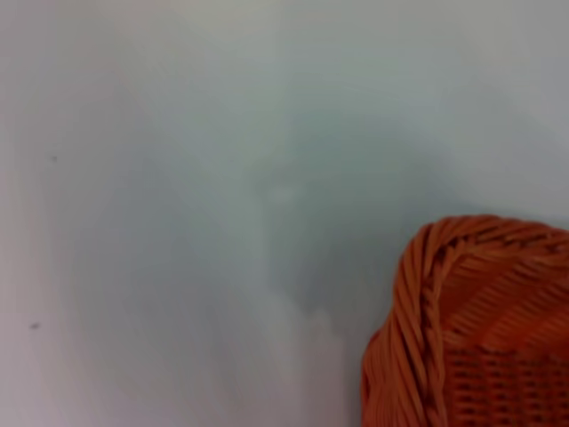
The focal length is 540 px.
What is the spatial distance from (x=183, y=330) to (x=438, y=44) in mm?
240

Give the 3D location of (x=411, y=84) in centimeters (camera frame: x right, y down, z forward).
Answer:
(8.0, -7.9, 32.8)

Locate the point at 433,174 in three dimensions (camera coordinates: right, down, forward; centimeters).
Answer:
(8.9, -2.4, 31.1)

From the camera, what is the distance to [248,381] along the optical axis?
23.8 centimetres

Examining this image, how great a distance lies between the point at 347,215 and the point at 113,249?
11.8cm

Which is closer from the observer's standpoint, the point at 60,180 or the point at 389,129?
the point at 60,180

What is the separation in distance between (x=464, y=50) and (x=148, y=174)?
0.224 meters

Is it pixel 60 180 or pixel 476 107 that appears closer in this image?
pixel 60 180

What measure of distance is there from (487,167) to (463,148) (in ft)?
0.061

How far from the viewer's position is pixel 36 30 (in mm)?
258

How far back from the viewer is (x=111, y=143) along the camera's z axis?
0.829 feet

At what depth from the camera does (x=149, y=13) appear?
28.3cm

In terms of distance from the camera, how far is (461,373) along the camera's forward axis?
0.879ft

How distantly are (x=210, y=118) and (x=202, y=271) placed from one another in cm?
8.0

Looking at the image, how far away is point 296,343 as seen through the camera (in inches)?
9.87

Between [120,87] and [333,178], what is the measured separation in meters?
0.116

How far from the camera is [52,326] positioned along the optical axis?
8.62 inches

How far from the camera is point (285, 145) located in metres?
0.285

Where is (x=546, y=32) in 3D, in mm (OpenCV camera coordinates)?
(188, -129, 384)

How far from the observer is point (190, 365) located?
0.231 m

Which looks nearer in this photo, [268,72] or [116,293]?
[116,293]
